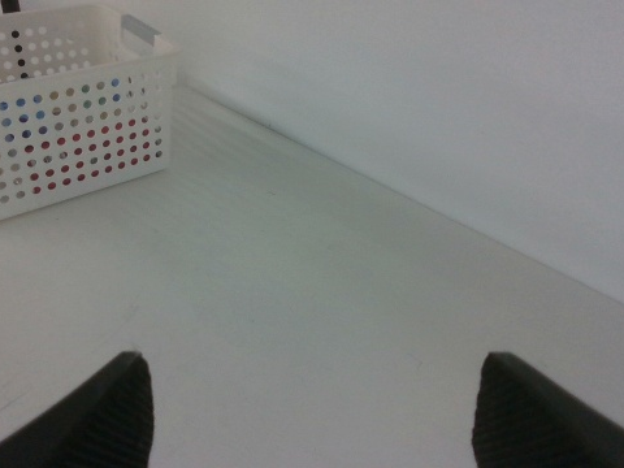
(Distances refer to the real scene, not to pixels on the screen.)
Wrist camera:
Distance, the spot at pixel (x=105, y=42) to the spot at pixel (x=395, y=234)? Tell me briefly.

~43.4 centimeters

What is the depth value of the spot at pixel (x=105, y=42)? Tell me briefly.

Maybe 73.2 centimeters.

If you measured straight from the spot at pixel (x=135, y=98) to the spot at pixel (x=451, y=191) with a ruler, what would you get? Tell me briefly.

About 35.9 centimeters, straight-line.

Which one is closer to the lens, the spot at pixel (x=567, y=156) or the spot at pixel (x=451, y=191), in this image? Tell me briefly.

The closer one is the spot at pixel (x=567, y=156).

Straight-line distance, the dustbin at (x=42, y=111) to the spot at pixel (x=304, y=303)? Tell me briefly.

approx 30.1 centimeters

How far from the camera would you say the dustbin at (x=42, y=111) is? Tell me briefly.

It's about 53.7 centimeters away.

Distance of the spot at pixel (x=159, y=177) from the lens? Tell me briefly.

I'd say 68.4 centimeters.

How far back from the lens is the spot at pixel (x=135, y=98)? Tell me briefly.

Approximately 61.1 centimeters.

